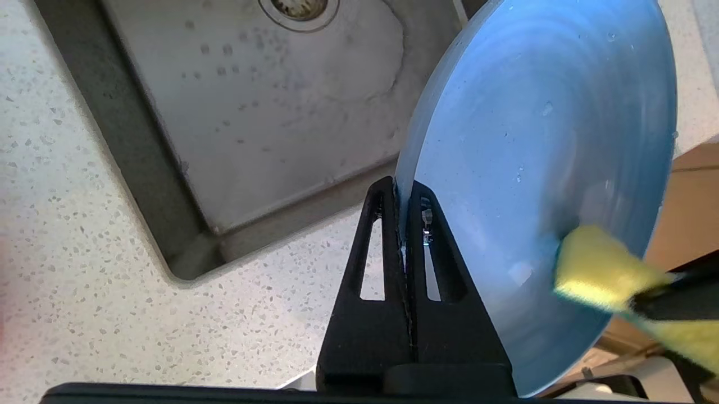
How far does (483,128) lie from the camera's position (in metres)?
0.181

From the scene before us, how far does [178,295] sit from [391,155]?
355 mm

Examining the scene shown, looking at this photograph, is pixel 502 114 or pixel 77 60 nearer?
pixel 502 114

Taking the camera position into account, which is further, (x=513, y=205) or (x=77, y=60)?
(x=77, y=60)

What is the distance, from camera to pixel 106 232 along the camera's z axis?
25.7cm

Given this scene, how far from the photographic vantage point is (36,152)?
0.241 m

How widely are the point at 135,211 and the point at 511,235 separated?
0.256m

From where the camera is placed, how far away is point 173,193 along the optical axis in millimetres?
404

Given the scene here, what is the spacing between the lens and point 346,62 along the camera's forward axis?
0.528 m

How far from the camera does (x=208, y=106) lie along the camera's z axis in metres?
0.472

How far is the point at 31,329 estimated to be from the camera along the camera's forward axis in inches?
9.52

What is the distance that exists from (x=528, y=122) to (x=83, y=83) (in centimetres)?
30.8

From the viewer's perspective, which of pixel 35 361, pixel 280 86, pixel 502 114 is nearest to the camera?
pixel 502 114

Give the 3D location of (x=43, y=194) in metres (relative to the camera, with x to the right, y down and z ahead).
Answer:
(-0.214, -0.007, 0.242)

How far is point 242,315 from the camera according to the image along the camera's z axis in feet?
0.933

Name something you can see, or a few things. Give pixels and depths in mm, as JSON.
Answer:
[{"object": "blue-grey plate", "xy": [539, 169], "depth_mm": 211}, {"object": "sink", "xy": [269, 112], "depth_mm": 497}]

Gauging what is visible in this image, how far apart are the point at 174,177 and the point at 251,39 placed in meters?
0.209

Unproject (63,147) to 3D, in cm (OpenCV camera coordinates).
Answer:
(-20.3, -4.0, 24.5)
